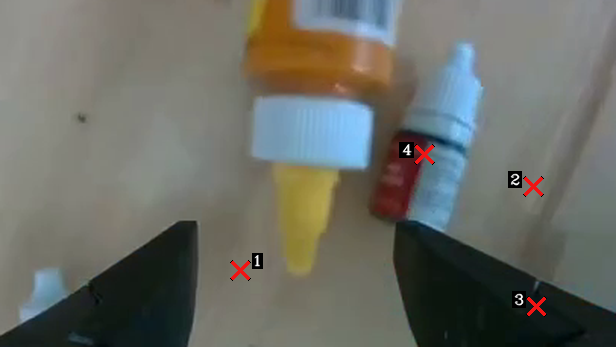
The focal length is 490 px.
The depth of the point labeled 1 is 134 mm.
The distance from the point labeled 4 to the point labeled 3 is 54 mm.
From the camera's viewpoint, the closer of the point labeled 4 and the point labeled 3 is the point labeled 3.
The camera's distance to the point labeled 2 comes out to 142 mm.
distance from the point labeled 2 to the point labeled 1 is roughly 83 mm
